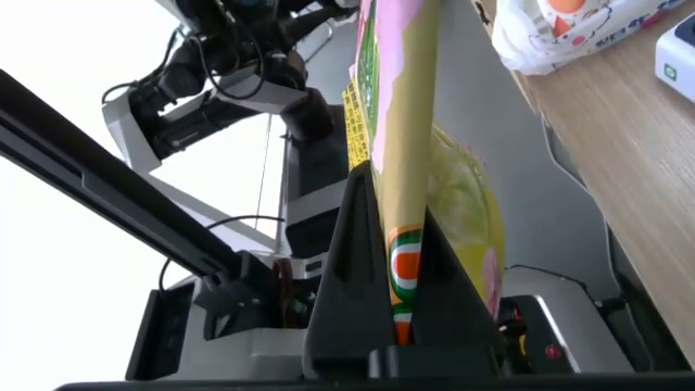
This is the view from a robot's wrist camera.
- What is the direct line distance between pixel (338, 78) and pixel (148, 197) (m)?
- About 2.372m
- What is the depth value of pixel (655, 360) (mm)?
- About 802mm
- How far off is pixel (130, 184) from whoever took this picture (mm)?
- About 281mm
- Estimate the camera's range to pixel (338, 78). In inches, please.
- About 99.2in
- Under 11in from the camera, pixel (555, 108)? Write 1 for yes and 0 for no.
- 0
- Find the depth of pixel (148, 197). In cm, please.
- About 29.4cm
